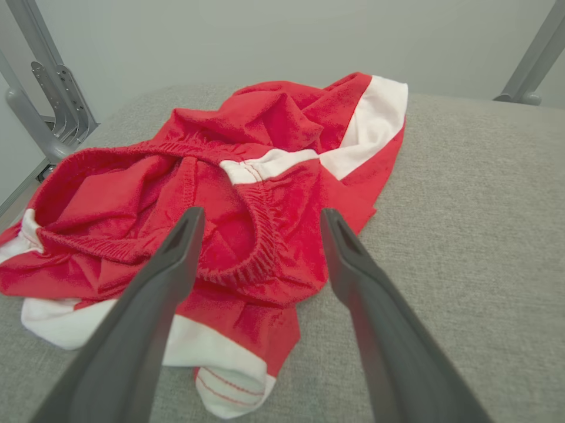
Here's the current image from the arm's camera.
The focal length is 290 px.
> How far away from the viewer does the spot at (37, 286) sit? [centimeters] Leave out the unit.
14.0
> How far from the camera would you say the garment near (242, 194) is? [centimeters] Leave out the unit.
15.9
